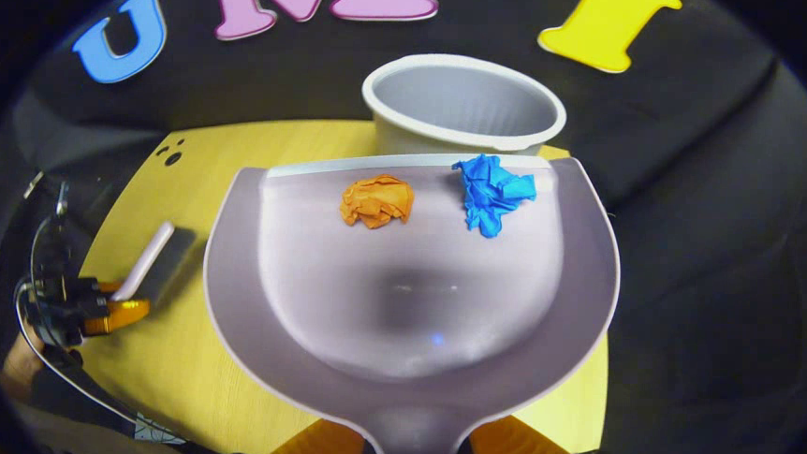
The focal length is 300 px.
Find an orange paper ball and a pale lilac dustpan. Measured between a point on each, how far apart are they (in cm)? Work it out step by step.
Orange paper ball: pixel (376, 200), depth: about 16.3 cm
Pale lilac dustpan: pixel (413, 314), depth: about 16.0 cm
Offset in the image plane: about 7.4 cm
Depth offset = 16.3 - 16.0 = 0.3 cm
Straight-line distance = sqrt(offset in the image plane^2 + depth offset^2) = sqrt(7.4^2 + 0.3^2) = 7.4 cm
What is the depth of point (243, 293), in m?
0.143
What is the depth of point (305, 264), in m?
0.167
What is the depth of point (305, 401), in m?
0.107
